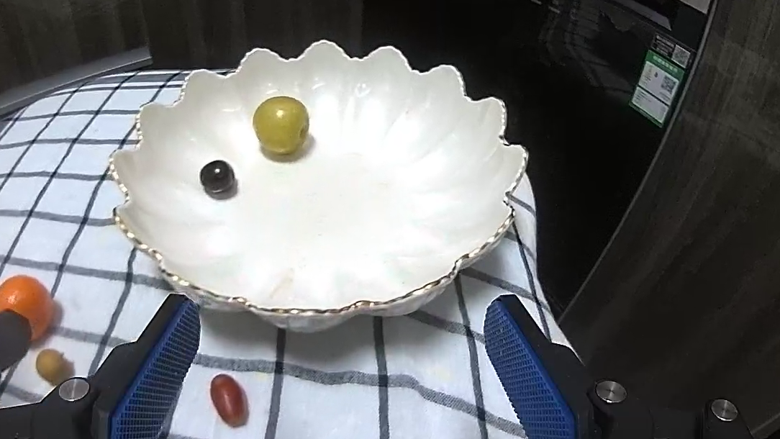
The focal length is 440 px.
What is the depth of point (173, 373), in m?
0.095
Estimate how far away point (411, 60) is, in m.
0.728
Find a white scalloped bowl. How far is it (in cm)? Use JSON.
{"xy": [407, 242], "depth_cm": 30.5}
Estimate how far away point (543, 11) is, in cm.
45.1
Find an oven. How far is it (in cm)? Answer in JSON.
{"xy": [537, 26], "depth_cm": 46.7}
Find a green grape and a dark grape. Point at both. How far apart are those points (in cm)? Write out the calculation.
Green grape: at (280, 126), depth ≈ 35.5 cm
Dark grape: at (216, 177), depth ≈ 33.0 cm
Difference in the image plane ≈ 6.2 cm
Depth difference = 35.5 - 33.0 = 2.5 cm
Distance = sqrt(difference in the image plane^2 + depth difference^2) = sqrt(6.2^2 + 2.5^2) = 6.7 cm
